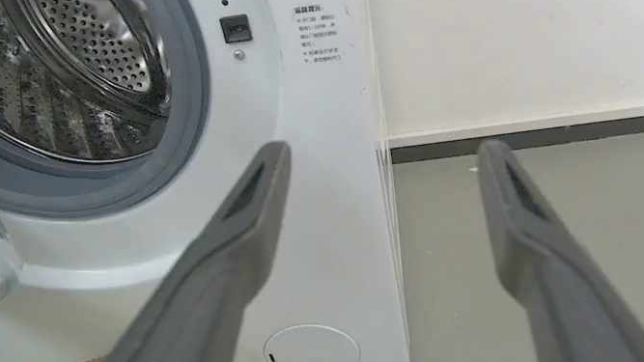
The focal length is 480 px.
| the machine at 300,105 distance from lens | 0.398 m |
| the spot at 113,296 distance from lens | 0.547 m |
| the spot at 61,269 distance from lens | 0.551 m |
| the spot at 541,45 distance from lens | 0.845 m |
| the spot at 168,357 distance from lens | 0.068 m |
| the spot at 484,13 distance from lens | 0.821 m |
